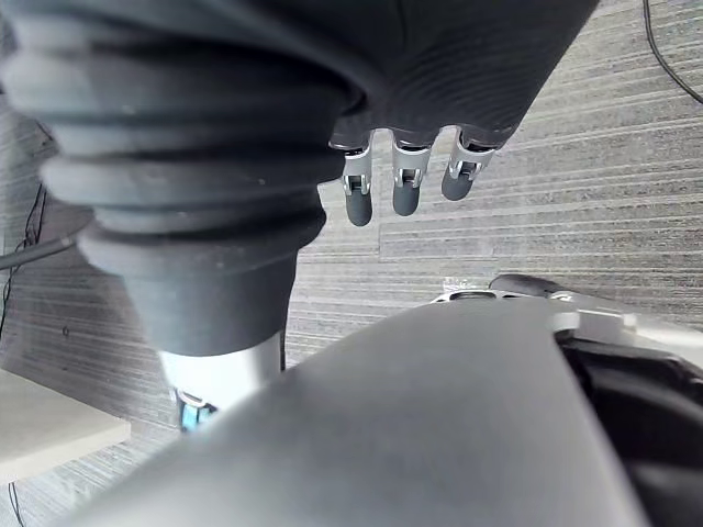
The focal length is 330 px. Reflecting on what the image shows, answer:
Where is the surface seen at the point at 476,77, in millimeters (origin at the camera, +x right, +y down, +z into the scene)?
(33, -49, 82)

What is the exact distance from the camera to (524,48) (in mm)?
75

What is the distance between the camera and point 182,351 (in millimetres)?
74

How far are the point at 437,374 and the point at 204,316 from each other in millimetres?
51

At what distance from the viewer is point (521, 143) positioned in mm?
607

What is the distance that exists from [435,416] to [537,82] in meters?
0.09

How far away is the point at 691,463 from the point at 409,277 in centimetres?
62.8

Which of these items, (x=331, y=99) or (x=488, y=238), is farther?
(x=488, y=238)

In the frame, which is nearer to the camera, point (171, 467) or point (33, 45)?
point (33, 45)

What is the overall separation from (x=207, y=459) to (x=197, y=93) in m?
0.06

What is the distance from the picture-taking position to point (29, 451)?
0.89 meters

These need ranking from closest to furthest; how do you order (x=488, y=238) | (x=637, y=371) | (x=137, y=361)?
(x=637, y=371)
(x=488, y=238)
(x=137, y=361)

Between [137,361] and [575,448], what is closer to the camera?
[575,448]

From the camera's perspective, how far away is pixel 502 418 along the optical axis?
0.210ft

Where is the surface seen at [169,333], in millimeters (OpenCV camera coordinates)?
(-35, 12, 68)

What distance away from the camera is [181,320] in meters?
0.06

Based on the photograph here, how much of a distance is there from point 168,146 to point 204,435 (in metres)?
0.06

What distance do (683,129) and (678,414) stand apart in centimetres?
67.3

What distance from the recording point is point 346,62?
0.203ft

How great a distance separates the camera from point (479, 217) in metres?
0.64

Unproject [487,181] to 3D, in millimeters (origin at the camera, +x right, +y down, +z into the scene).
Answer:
(274, -181, 633)

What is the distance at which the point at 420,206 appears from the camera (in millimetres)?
686

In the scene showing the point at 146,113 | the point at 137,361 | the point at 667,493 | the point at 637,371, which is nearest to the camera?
the point at 146,113
